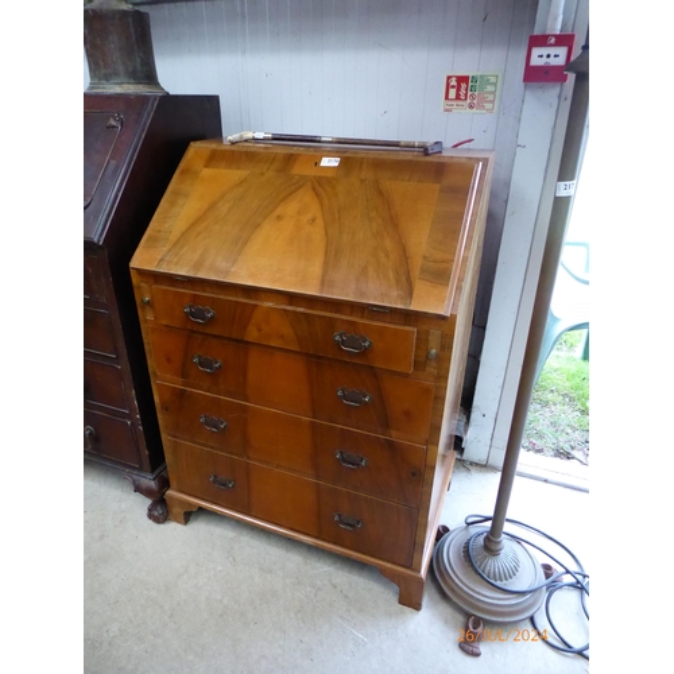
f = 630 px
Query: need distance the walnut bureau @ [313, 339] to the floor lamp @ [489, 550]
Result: 0.72 meters
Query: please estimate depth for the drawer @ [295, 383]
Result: 1.42 meters
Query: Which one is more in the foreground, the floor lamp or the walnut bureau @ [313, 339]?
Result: the walnut bureau
